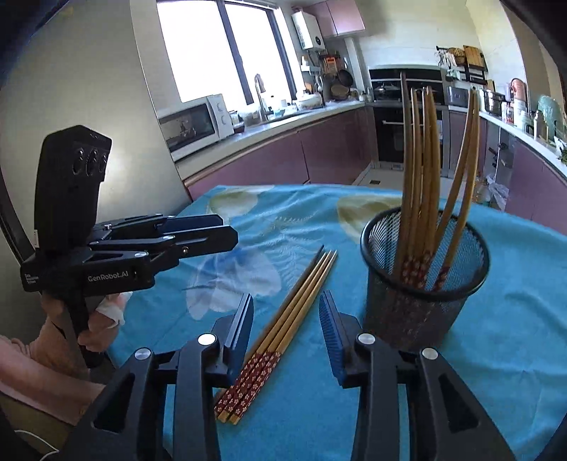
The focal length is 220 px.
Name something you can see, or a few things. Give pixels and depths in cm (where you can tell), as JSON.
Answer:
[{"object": "black mesh cup", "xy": [428, 288]}, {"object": "microwave", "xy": [195, 124], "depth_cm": 80.9}, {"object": "pink sleeve", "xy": [53, 355]}]

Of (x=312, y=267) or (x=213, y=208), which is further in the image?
(x=213, y=208)

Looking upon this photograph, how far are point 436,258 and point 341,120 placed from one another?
1.763m

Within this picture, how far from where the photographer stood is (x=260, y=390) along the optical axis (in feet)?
0.506

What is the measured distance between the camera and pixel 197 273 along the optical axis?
30.1 centimetres

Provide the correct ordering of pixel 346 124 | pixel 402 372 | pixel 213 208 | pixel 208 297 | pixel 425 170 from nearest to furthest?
pixel 402 372, pixel 425 170, pixel 208 297, pixel 213 208, pixel 346 124

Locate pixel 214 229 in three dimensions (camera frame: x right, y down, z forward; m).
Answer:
(-0.049, -0.011, 0.147)

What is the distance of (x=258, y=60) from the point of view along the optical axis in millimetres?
1509

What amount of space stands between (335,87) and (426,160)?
9.197 feet

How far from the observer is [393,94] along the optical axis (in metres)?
1.691

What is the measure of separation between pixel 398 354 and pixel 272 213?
12.72 inches

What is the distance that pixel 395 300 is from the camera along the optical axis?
0.109 metres

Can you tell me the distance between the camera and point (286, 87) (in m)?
1.947

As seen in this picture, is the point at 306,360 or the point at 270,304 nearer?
the point at 306,360

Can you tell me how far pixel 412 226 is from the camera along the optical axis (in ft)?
0.452

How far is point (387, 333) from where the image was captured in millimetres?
138

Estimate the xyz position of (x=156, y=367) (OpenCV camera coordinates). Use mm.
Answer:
(-48, 45, 61)

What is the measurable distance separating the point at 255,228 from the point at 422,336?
29.3 centimetres
